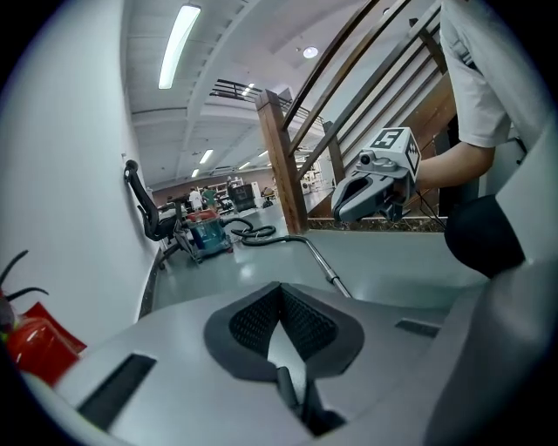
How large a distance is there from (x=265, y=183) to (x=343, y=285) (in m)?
5.758

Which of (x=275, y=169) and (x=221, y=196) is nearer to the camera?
(x=275, y=169)

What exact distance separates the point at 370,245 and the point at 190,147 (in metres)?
5.280

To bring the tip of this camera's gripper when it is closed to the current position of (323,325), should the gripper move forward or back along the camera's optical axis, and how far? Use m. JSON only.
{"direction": "back", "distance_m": 0.043}

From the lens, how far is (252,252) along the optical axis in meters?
1.096

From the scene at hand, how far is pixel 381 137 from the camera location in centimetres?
18.0

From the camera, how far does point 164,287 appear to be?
752mm

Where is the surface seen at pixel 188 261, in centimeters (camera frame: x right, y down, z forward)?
(-93.8, 43.1, 117.4)

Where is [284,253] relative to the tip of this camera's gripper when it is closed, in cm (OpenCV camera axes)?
(3.0, 19.0, 82.1)

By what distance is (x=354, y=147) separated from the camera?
6.019 feet

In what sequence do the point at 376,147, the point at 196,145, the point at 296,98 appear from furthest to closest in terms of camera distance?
the point at 196,145 > the point at 296,98 > the point at 376,147

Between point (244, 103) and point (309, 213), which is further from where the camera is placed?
point (244, 103)

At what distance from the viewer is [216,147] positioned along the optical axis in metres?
4.285

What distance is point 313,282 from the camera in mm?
582

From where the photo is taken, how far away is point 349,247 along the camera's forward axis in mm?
776

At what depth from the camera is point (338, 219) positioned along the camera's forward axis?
0.605ft

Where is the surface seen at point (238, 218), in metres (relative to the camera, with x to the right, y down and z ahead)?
(-0.430, -0.022, 1.347)

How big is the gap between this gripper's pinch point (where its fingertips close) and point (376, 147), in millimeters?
252

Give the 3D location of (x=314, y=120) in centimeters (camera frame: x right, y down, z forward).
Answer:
(25.4, -72.7, 80.6)

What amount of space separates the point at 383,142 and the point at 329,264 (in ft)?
2.113

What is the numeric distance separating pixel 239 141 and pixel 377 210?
5.307 meters

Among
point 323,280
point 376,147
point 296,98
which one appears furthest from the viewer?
point 296,98

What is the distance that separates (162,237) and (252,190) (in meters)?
2.456

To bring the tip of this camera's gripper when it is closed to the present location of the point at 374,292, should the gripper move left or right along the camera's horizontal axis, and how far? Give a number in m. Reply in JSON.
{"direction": "right", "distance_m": 0.367}

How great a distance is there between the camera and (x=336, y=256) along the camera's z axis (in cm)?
73.0

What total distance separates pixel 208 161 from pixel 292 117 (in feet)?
18.033
